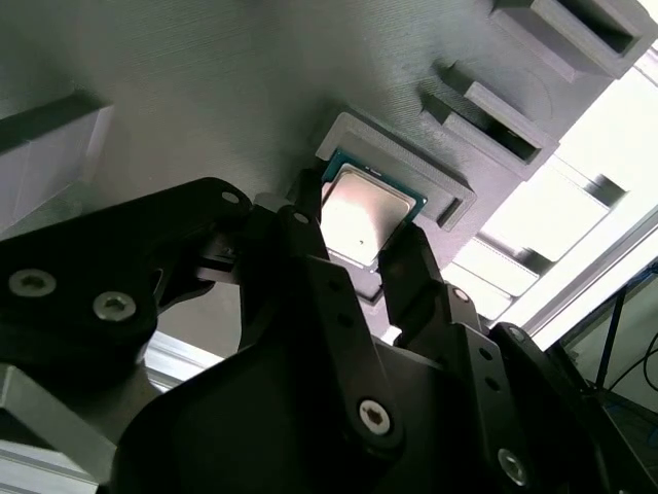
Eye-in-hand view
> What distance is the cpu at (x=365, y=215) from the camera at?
14.7 centimetres
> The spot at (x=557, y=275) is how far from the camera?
18.5 centimetres
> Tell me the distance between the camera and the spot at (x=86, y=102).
13.6 centimetres
